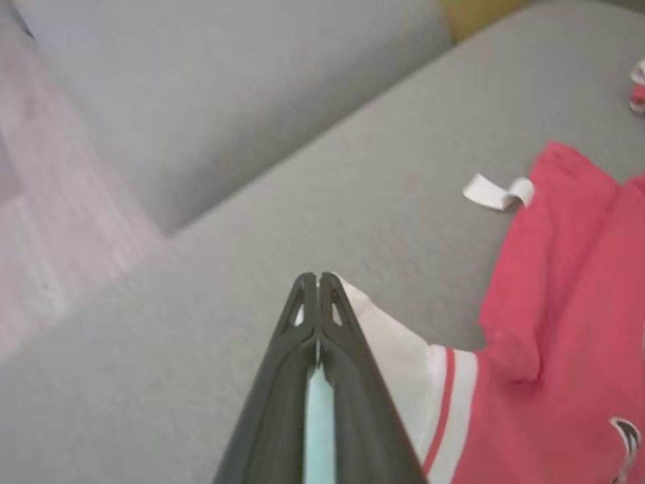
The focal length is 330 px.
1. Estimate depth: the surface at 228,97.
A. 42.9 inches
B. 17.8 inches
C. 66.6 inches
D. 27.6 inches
B.
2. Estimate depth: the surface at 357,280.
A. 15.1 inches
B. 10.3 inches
B.
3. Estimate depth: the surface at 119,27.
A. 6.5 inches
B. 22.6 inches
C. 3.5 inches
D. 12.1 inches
B.
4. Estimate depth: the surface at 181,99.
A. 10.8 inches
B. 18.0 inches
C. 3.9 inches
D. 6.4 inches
B.
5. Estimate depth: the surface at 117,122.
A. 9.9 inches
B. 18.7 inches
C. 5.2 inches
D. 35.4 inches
B.
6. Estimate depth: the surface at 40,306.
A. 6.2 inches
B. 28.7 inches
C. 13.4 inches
B.
